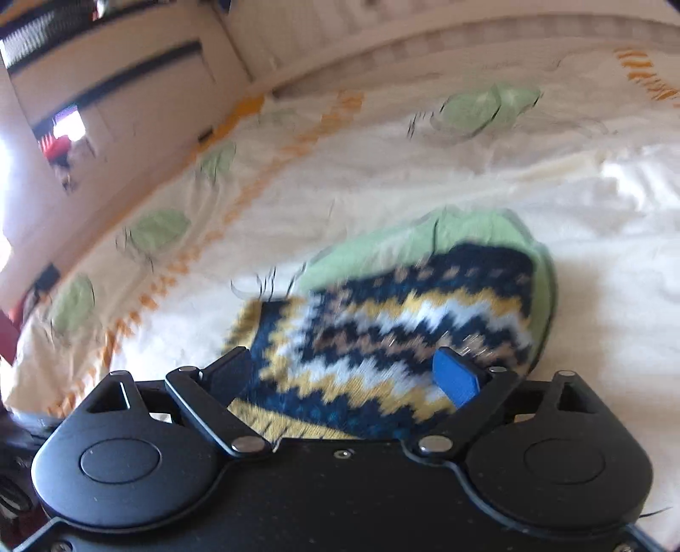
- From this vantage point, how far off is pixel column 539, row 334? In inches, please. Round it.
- about 7 in
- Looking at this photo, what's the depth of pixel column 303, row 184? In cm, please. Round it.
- about 53 cm
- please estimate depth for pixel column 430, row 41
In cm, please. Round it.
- about 74 cm
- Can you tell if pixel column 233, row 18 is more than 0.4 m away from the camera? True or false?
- true
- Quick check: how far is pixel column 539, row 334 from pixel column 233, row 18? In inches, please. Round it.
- about 56 in
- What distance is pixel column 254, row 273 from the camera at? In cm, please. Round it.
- about 37 cm
